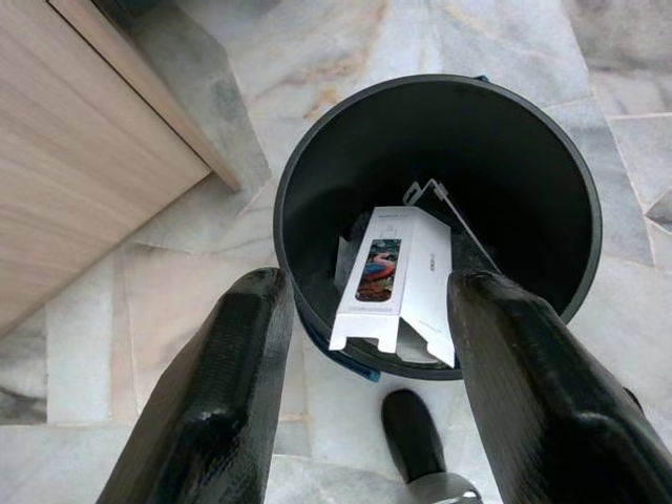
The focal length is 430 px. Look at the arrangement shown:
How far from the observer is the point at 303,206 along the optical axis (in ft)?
1.579

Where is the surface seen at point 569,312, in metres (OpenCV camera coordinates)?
(0.209, 0.056, 0.380)

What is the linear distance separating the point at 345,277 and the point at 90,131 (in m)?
0.355

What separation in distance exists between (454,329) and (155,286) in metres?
0.720

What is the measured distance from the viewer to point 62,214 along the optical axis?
1.735 ft

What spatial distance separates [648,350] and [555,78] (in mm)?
465

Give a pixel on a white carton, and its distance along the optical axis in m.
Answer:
[394, 274], 0.444 m

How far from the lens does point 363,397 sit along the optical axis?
64.4 centimetres

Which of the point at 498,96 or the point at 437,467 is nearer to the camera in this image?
the point at 498,96

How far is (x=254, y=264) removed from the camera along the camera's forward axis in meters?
0.723

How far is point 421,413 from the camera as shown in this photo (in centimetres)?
60.1

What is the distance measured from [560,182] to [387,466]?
45.7cm

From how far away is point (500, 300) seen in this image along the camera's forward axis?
75 millimetres

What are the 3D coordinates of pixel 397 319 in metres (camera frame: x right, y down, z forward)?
(0.053, 0.062, 0.378)

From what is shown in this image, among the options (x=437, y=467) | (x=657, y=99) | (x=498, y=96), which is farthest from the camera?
(x=657, y=99)

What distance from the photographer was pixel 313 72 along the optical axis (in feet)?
2.556

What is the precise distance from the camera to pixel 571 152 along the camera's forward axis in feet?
1.265

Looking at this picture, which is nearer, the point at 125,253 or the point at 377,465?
the point at 377,465
